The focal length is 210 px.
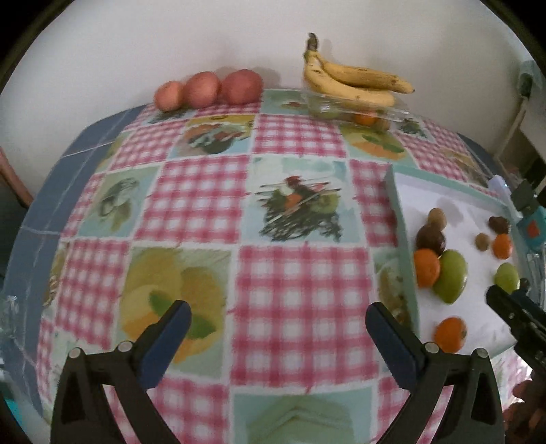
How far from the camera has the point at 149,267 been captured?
0.579ft

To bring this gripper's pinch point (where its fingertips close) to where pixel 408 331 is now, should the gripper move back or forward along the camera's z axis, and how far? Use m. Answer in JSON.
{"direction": "back", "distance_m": 0.061}

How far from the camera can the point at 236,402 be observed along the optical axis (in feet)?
0.407

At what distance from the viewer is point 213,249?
188 millimetres

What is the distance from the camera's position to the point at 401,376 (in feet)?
0.198

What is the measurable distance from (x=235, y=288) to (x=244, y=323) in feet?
0.100

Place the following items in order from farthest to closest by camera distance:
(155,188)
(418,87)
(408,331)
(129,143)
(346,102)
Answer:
(418,87), (129,143), (346,102), (155,188), (408,331)

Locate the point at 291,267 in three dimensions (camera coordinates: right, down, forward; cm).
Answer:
(1.3, 2.4, 18.1)

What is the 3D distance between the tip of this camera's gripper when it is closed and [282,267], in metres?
0.052

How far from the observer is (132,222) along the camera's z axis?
20.1 cm

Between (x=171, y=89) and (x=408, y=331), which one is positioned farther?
(x=171, y=89)

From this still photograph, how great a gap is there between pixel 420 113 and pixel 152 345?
2.013ft

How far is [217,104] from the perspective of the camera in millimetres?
336

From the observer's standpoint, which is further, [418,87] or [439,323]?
[418,87]

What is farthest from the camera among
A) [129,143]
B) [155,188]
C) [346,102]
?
[129,143]

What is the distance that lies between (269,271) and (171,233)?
0.107 m

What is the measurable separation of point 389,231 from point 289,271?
0.382 feet

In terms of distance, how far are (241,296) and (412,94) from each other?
0.543 meters

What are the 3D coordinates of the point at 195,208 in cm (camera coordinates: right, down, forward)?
(-8.7, -3.3, 21.0)

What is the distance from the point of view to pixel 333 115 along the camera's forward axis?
0.292 meters

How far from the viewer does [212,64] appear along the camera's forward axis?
12.49 inches

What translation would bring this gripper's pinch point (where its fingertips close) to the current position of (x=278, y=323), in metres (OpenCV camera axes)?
(0.002, 0.032, 0.027)

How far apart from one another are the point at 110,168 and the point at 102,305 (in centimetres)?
23.0

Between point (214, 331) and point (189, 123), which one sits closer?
point (214, 331)

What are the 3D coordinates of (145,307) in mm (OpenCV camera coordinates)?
(-120, 62, 157)

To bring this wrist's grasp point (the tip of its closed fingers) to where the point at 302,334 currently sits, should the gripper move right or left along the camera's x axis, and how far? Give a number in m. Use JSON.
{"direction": "right", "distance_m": 0.021}

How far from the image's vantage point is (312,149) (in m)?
0.251
